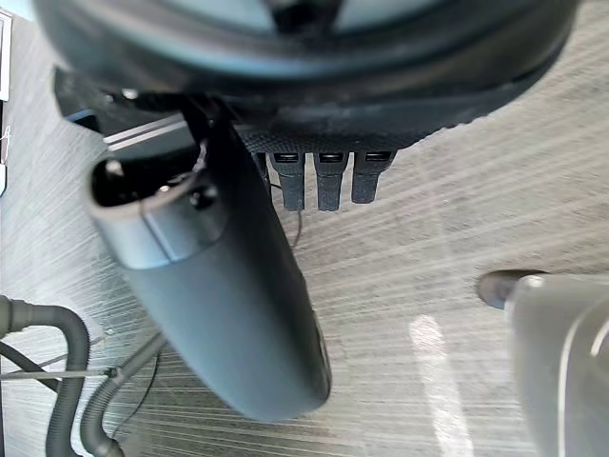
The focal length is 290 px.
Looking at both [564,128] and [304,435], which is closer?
[564,128]

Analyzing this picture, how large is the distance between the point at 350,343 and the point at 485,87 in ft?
2.208

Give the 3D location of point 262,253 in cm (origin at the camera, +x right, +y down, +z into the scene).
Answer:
(-0.9, 0.5, 5.9)

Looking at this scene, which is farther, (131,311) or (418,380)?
(131,311)

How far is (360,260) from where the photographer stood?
654 mm

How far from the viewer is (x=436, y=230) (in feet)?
1.880

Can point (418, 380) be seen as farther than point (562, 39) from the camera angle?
Yes

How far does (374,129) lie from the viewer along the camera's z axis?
63 mm

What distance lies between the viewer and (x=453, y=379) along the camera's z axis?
0.549 m

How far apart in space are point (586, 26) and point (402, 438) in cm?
82.7

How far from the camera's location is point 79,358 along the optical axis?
0.600m

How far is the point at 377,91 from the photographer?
5.0 centimetres

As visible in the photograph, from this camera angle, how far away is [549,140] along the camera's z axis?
48.6cm

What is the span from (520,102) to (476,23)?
2.020 feet

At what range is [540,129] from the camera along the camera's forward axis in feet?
1.616

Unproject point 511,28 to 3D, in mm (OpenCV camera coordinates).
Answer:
(32, -32, 45)

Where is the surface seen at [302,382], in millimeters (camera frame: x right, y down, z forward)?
(-2, 38, 73)

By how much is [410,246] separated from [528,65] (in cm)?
57.5

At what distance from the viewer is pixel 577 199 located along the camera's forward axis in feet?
1.521

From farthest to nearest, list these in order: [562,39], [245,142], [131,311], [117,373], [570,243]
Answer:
[131,311]
[117,373]
[570,243]
[245,142]
[562,39]

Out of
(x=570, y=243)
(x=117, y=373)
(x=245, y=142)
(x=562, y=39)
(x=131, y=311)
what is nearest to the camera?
(x=562, y=39)

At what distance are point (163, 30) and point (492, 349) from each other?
2.098ft

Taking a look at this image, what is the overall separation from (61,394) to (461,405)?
781 millimetres
